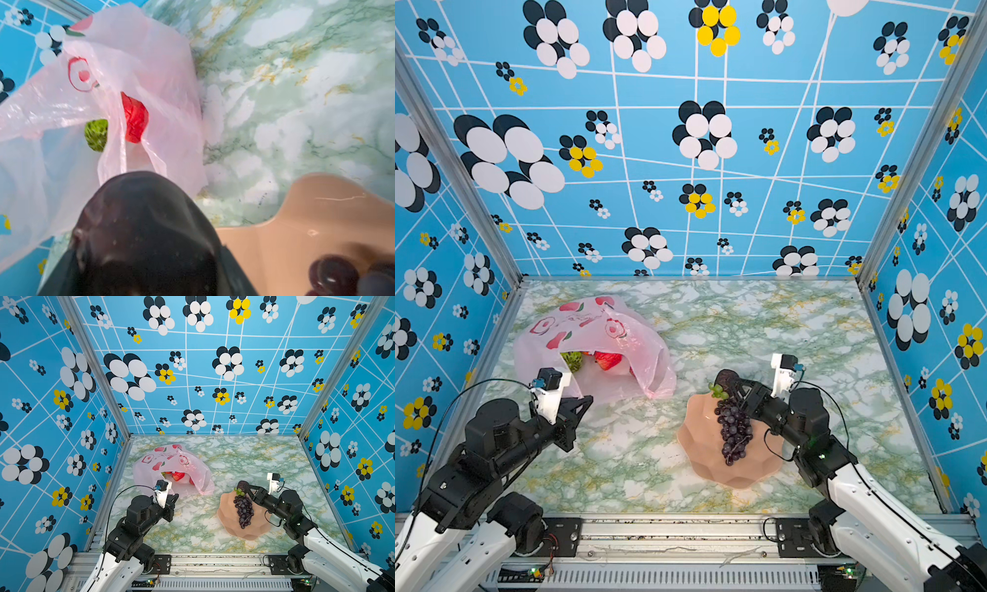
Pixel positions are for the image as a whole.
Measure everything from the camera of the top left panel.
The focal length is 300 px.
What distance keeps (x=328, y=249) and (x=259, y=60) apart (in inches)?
7.91

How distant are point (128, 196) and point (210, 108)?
0.965 ft

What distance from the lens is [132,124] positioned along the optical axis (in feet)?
1.03

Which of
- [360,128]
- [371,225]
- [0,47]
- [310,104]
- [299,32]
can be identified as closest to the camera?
[371,225]

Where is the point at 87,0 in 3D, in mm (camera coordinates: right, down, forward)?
(-310, -392, 771)

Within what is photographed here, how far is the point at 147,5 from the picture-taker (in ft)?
2.20

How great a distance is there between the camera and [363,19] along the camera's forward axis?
0.27m

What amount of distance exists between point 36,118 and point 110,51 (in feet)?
0.47

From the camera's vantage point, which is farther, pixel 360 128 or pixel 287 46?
pixel 287 46

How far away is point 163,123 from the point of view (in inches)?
11.40

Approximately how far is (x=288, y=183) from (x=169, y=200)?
197 mm

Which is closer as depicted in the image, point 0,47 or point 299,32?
point 299,32

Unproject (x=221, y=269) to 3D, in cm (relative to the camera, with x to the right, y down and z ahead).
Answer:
(0.5, 3.0, 9.1)

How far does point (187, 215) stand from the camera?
10.2 cm

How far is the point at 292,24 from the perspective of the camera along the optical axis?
0.32m

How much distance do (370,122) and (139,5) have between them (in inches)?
26.79

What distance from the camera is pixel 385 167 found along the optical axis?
23.1 centimetres

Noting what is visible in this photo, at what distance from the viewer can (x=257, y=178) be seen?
0.30 meters

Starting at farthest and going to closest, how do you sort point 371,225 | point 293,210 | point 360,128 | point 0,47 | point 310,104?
point 0,47 > point 310,104 > point 360,128 > point 293,210 > point 371,225

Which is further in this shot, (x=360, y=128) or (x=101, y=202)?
(x=360, y=128)

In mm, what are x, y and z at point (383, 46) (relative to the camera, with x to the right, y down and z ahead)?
(138, -75, 251)

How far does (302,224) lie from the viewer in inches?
8.16

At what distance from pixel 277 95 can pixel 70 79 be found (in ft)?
0.86
